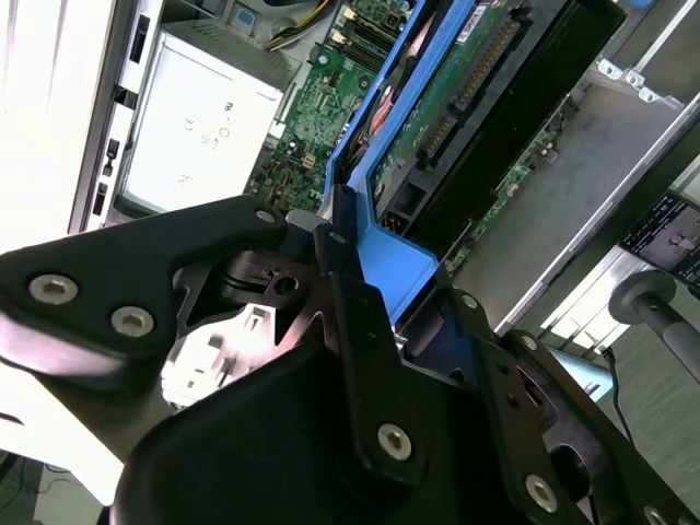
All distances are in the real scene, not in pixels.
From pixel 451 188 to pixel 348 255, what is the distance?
39mm

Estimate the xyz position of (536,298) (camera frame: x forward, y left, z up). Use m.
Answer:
(0.342, -0.148, -0.030)

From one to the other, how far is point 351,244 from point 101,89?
0.225 m

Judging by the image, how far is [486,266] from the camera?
44.8 centimetres

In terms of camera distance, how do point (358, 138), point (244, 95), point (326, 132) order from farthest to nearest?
1. point (326, 132)
2. point (244, 95)
3. point (358, 138)

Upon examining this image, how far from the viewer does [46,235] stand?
307mm

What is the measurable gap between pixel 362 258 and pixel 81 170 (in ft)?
0.796

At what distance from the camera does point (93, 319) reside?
0.065m

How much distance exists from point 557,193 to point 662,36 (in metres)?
0.152

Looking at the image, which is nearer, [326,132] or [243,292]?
[243,292]

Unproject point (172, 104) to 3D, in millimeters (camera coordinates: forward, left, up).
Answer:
(274, 113, 99)

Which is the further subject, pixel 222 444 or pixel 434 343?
pixel 434 343

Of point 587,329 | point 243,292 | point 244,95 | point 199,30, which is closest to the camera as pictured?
point 243,292

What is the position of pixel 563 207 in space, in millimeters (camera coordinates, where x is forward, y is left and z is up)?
(373, -186, 46)

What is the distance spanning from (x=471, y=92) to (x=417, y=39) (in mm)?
95

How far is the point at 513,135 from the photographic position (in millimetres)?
118

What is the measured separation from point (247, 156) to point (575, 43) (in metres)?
0.226

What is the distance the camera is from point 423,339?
0.129 metres

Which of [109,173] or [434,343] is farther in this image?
[109,173]

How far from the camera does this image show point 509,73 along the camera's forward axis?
11.1 cm

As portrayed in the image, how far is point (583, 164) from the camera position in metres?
0.378

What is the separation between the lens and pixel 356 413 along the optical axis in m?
0.067

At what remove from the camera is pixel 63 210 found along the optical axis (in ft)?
0.974
